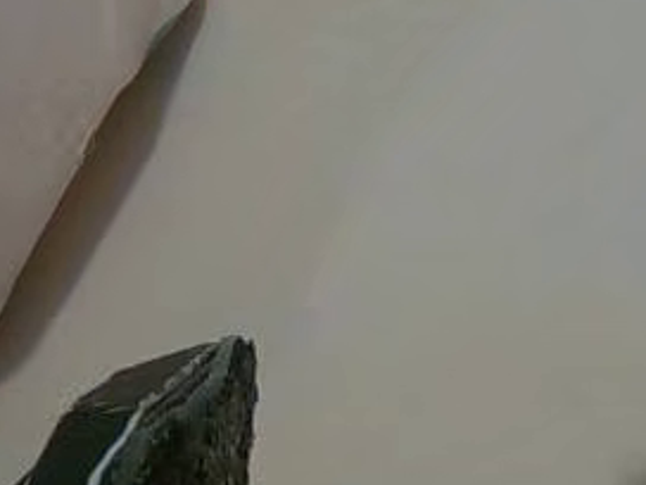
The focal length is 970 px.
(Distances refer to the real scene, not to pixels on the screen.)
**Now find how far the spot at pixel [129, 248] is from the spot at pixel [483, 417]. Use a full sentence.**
The segment joining the spot at pixel [483, 417] and the spot at pixel [129, 248] has a length of 105 mm.

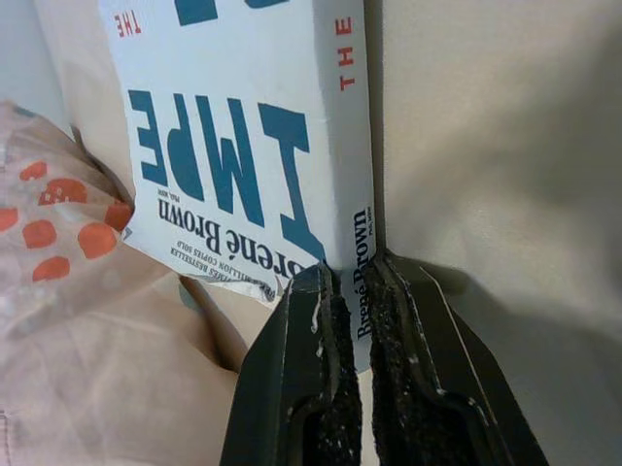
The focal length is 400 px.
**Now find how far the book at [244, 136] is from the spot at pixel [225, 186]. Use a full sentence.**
The segment joining the spot at pixel [225, 186] and the book at [244, 136] has a length of 24 mm.

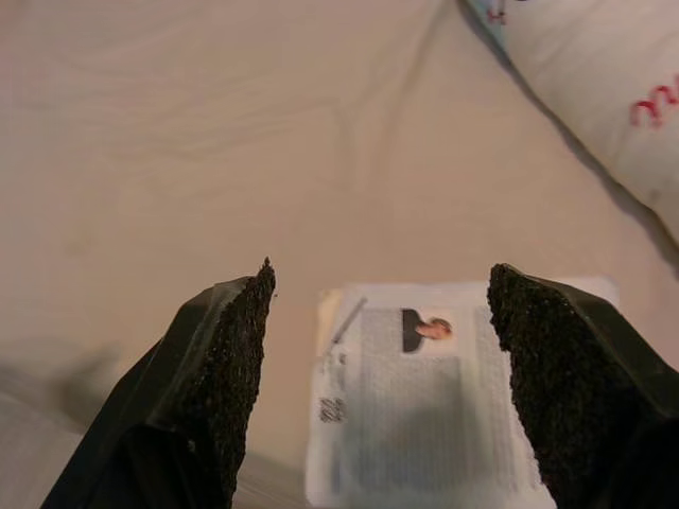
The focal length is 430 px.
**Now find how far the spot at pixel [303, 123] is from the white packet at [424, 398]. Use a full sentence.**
The segment joining the white packet at [424, 398] and the spot at pixel [303, 123] has a length of 307 mm.

